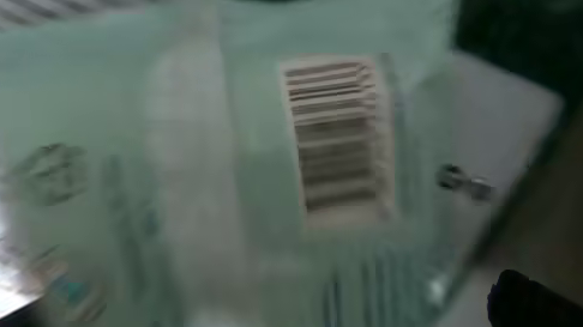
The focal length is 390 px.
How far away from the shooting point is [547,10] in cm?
8.9

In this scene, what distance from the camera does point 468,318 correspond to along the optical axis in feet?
0.376

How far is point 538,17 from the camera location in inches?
3.52

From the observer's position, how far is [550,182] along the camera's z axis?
10.2 cm

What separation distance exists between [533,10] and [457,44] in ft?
0.062

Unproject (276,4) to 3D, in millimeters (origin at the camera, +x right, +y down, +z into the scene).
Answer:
(-3, -35, 85)

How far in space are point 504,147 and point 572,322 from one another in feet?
0.149

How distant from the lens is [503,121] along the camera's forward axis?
97mm

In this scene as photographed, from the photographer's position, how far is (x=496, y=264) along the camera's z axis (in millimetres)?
109

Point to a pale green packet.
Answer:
(191,177)

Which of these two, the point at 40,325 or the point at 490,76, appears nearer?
the point at 40,325

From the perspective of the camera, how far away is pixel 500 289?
9.1cm

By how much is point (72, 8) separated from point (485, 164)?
0.105 m

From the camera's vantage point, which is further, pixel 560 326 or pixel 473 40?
pixel 473 40

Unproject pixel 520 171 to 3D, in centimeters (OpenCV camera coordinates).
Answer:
(6.1, 0.2, 10.1)

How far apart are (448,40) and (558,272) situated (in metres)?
0.076

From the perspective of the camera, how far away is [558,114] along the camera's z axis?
9.7 cm
